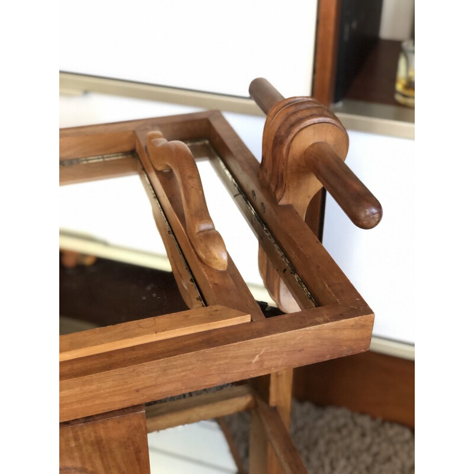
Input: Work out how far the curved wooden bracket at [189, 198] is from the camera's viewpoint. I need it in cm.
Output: ~90.8 centimeters
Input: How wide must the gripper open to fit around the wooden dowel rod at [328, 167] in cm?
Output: ~2.9 centimeters
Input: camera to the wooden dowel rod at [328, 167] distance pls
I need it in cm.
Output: ~87.7 centimeters
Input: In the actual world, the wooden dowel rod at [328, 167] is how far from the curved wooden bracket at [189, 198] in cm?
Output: ~14.2 centimeters
